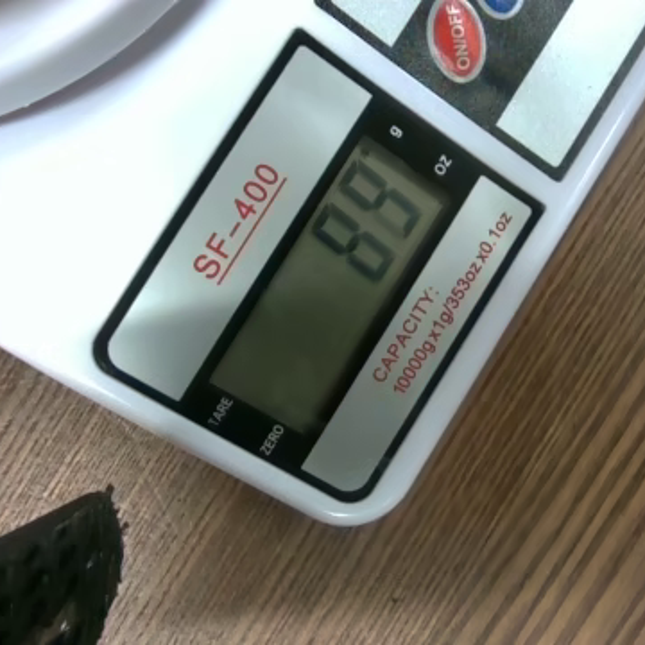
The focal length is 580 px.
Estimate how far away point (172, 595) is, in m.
0.122
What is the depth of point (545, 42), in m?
0.109
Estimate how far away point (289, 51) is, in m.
0.100
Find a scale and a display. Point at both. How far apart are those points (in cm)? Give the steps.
Scale: at (246, 233), depth ≈ 10.1 cm
Display: at (289, 364), depth ≈ 10.4 cm
Offset in the image plane ≈ 2.4 cm
Depth offset = 10.4 − 10.1 = 0.3 cm
Total distance = √(offset in the image plane² + depth offset²) = √(2.4² + 0.3²) = 2.4 cm
